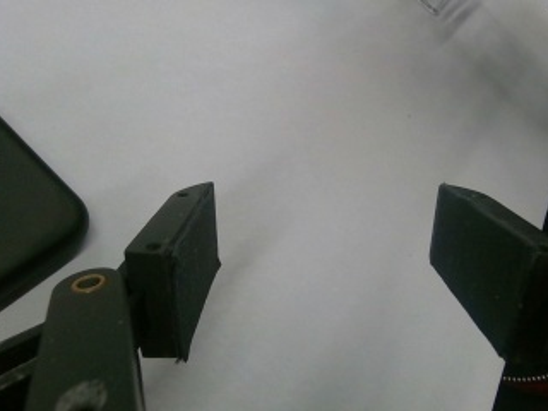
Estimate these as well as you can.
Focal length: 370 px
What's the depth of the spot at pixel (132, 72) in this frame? about 0.174 m
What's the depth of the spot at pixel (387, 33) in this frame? about 0.267 m
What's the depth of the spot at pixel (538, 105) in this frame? about 0.307 m
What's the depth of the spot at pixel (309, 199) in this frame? about 0.179 m
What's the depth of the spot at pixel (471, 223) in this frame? about 0.089 m
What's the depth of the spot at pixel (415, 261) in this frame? about 0.186 m
